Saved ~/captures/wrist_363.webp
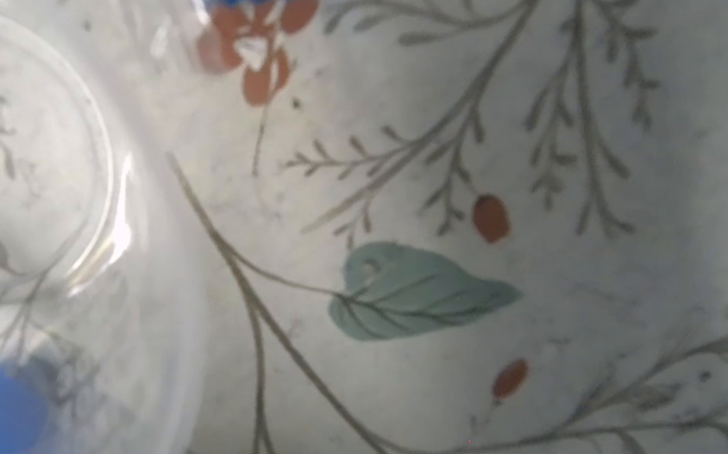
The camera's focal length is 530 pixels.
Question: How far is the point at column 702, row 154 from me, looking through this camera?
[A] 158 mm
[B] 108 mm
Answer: B

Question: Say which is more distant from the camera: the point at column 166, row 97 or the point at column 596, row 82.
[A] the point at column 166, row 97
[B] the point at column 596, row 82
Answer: B

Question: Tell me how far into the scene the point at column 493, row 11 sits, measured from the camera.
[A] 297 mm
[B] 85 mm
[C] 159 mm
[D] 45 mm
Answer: B

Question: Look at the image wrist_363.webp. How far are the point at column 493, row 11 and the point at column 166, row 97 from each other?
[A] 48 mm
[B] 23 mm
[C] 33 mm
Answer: A

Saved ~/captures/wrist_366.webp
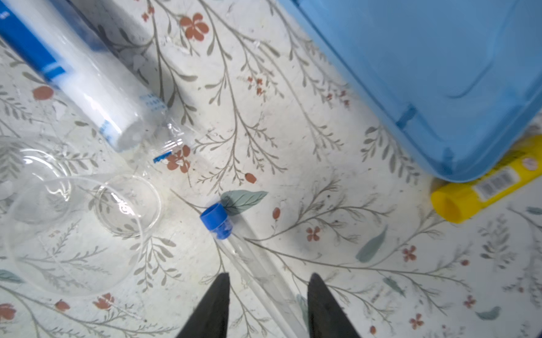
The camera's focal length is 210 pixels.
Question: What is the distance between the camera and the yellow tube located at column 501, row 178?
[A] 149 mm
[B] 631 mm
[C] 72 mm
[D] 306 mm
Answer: A

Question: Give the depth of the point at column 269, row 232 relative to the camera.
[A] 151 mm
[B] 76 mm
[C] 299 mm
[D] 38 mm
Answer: A

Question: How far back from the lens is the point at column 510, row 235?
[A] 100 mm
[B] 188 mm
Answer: B

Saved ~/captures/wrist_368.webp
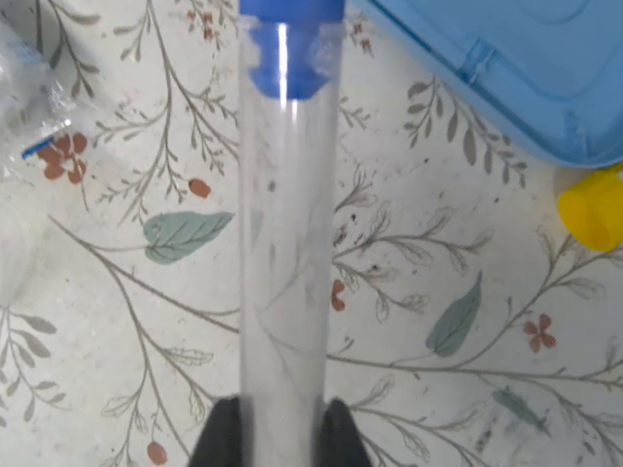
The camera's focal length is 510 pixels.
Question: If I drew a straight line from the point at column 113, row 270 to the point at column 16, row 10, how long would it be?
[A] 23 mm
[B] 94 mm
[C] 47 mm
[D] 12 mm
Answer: B

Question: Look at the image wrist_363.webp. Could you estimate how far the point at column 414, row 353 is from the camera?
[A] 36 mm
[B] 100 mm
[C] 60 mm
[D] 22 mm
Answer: B

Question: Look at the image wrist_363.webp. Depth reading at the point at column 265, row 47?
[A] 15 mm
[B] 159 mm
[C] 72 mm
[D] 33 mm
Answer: C

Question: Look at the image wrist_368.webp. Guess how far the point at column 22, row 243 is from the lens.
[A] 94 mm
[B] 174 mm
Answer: B

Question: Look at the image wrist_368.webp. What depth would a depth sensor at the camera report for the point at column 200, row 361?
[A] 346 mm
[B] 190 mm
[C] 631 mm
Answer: B

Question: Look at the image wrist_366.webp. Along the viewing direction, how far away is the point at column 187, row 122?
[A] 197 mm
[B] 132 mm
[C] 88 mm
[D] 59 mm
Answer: B

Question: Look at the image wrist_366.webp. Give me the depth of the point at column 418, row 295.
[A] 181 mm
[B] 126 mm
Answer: A

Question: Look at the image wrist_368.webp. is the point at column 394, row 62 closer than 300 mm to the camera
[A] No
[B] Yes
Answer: B

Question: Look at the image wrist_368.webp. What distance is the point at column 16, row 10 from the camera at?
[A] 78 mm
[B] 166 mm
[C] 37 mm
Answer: B

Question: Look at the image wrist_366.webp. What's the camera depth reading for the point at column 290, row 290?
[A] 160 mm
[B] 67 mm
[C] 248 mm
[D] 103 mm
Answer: A

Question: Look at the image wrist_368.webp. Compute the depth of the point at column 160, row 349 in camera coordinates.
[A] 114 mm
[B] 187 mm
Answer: B

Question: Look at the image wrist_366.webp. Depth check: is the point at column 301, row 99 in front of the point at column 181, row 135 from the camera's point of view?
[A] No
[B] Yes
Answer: A

